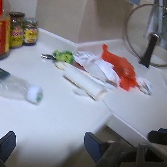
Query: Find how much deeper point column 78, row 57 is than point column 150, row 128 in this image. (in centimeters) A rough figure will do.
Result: 12cm.
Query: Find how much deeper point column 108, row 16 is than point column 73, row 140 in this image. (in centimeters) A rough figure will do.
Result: 33cm.
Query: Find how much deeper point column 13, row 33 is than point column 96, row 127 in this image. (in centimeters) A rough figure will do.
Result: 16cm.
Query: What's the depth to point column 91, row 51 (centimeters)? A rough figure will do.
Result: 56cm.
